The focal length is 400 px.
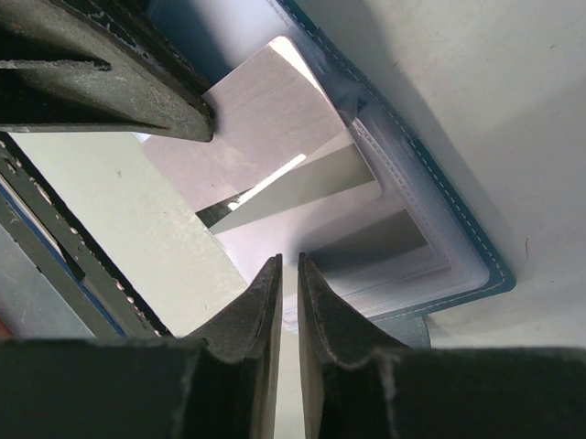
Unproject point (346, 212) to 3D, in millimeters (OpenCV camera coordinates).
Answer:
(17, -2, 128)

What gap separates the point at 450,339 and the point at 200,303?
6.04 inches

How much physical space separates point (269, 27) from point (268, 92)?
0.021 m

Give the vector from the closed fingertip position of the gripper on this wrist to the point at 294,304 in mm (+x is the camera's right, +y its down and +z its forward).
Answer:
(2, 19, 16)

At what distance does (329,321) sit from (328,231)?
54mm

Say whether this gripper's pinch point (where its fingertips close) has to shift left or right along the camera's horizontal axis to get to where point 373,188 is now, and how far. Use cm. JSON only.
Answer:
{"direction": "right", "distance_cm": 2.5}

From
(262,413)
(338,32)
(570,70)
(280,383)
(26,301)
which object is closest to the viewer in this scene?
(262,413)

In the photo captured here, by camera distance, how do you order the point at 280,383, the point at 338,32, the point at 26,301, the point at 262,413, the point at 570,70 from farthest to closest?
1. the point at 26,301
2. the point at 280,383
3. the point at 338,32
4. the point at 570,70
5. the point at 262,413

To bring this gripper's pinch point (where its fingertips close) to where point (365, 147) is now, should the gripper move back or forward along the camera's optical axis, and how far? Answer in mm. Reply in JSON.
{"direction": "back", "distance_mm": 36}

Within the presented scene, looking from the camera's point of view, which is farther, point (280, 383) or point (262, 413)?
point (280, 383)

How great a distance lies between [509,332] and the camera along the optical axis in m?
0.137

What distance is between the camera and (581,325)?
12.2 centimetres

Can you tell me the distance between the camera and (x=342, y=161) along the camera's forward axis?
0.391ft

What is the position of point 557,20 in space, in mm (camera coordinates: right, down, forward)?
(61, -46, 90)

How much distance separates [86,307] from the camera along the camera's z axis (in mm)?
353

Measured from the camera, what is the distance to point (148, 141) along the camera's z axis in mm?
155

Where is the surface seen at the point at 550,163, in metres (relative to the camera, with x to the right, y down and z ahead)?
(0.069, -0.015, 0.105)

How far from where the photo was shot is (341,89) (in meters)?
0.113

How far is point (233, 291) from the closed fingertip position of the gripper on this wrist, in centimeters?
8.2

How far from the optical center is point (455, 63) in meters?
0.105

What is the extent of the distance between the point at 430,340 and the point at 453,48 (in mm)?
111

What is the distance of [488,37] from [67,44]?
0.379ft

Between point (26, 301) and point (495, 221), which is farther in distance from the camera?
point (26, 301)

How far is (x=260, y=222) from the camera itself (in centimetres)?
15.2

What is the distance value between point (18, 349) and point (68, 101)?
12.3 centimetres

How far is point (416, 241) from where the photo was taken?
0.120 m

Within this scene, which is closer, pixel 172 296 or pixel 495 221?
pixel 495 221
